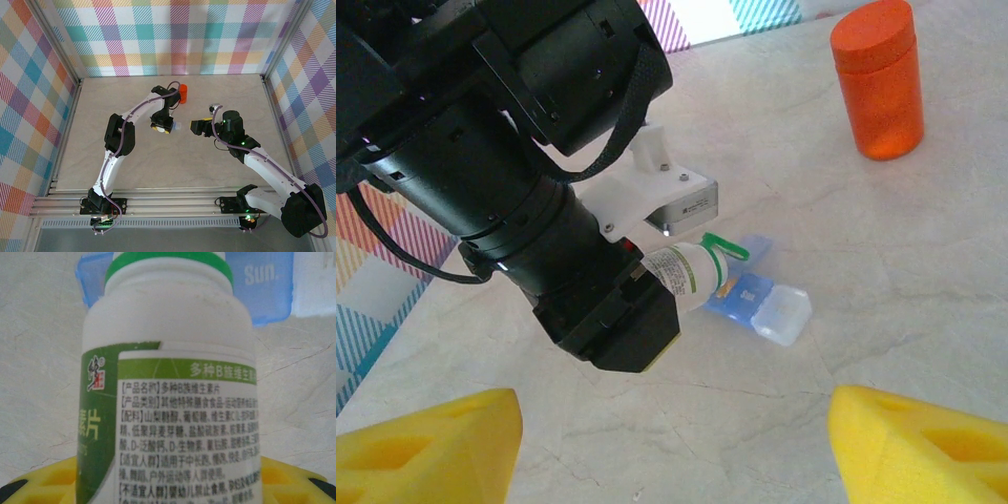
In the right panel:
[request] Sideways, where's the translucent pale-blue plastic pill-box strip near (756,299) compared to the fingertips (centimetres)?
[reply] Estimate: 6 centimetres right.
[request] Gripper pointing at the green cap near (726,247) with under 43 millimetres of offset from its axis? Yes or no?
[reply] no
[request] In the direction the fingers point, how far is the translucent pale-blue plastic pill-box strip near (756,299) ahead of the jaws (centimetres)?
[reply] 20 centimetres or so.
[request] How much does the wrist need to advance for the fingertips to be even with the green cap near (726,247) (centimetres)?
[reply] 22 centimetres along the approach axis.
